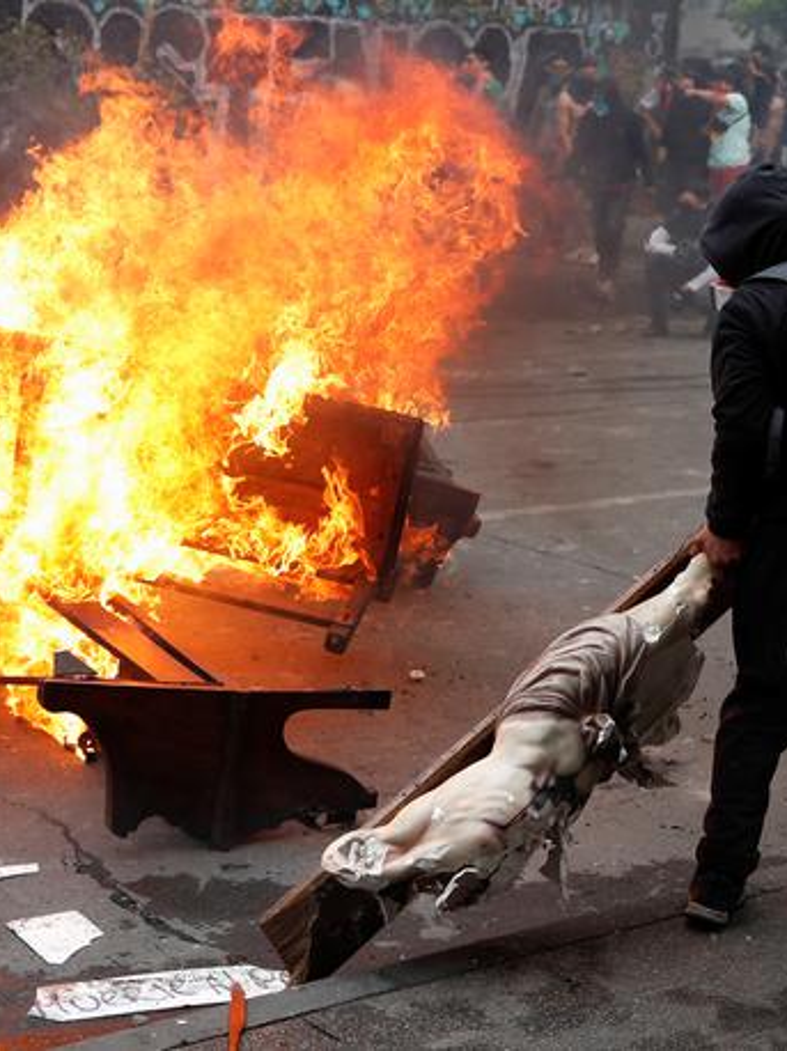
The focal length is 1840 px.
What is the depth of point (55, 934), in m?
4.81
